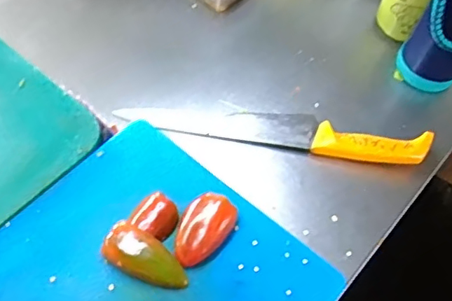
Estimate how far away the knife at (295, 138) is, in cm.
64.8
